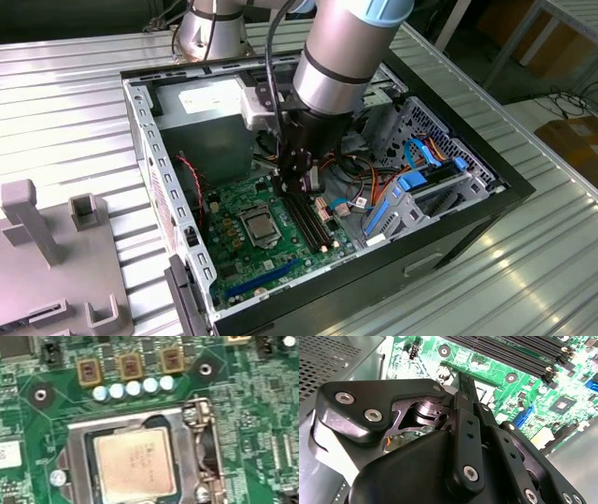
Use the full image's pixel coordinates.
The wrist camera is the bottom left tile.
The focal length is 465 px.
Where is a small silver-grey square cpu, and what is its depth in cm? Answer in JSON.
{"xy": [136, 470], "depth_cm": 20.2}
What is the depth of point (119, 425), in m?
0.20
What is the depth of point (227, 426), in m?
0.21
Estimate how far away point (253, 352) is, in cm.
21.2
